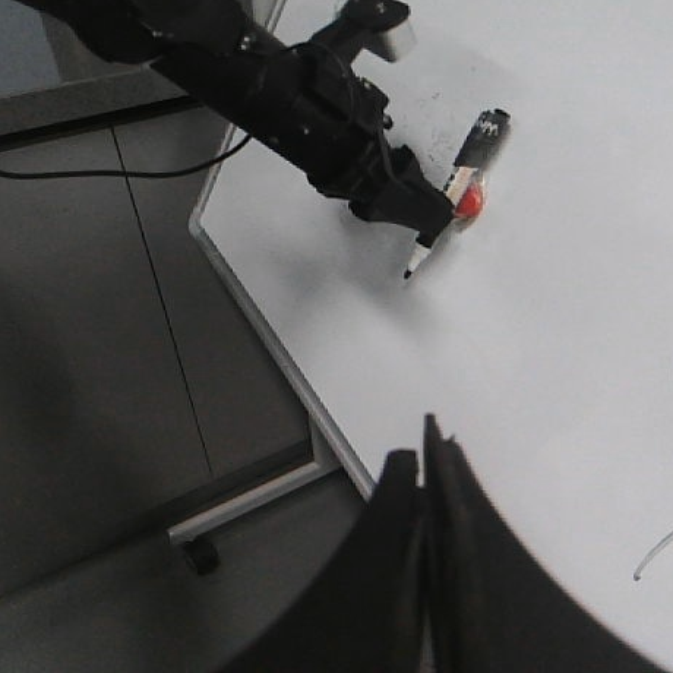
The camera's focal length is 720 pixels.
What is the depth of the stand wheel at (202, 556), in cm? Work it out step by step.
True size ≈ 6.3 cm
Opposite edges: (194, 540), (210, 573)
Size in pixels = √((210 - 194)² + (573 - 540)²) = 37 px
Depth = focal length × true size / size in pixels = 720 × 6.3 / 37 = 122.6 cm
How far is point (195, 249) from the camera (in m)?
0.976
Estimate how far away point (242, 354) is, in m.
1.124
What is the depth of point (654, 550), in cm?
40.3
